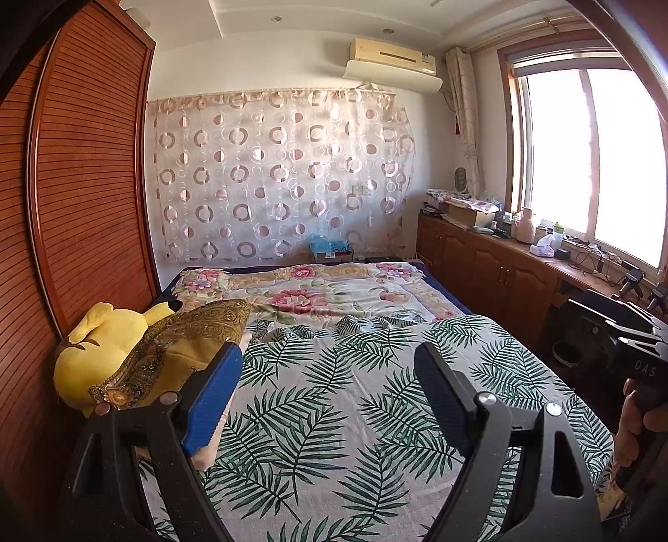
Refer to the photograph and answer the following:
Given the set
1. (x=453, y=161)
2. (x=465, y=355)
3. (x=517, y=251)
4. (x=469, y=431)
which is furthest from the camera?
(x=453, y=161)

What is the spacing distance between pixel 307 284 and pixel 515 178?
1.766 m

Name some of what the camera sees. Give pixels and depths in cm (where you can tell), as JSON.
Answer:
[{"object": "gold patterned pillow", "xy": [188, 346], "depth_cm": 33.0}, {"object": "yellow plush toy", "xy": [100, 346]}, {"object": "floral blanket", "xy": [334, 291], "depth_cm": 126.7}, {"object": "cluttered wooden cabinet", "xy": [501, 258], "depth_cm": 134.0}, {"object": "wooden wardrobe", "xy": [83, 188]}]

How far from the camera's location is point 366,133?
188.4cm

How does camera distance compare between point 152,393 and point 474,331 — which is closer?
point 152,393

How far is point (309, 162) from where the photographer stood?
191.5 centimetres

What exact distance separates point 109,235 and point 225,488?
1002 millimetres

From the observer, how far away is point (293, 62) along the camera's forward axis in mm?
1550

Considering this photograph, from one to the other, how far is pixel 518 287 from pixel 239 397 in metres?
1.540

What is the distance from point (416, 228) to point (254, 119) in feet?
5.583

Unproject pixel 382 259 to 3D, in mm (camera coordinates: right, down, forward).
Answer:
(456, -172, 2096)

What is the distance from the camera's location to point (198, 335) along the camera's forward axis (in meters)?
0.352

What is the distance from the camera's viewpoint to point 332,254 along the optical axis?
2.006m

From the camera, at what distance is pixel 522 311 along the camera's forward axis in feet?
3.880

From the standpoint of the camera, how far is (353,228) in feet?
7.124

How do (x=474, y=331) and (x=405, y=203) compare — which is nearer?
(x=474, y=331)

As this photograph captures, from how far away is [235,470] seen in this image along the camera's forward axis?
0.726 ft

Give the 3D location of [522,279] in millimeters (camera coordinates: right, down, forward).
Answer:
(1132, -7, 1184)
